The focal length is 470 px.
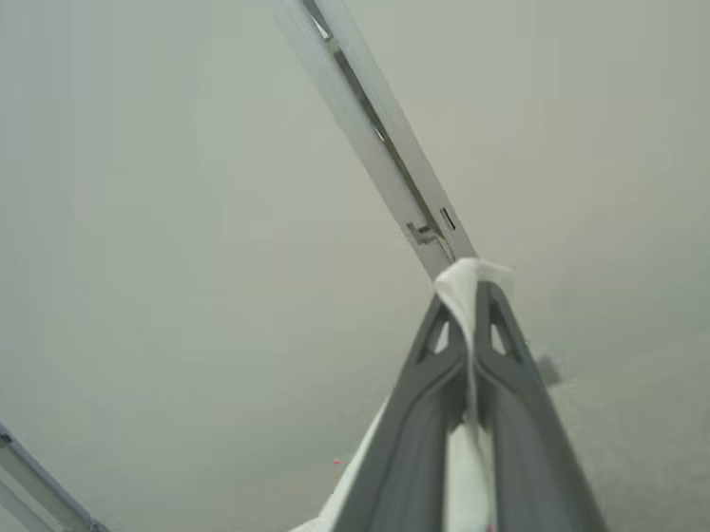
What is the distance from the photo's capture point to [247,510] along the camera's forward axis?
556 millimetres

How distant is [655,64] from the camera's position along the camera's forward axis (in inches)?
16.56

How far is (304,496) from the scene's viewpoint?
50.6cm

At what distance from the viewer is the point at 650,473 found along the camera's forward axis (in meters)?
0.265

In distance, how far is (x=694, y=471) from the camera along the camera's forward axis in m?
0.246
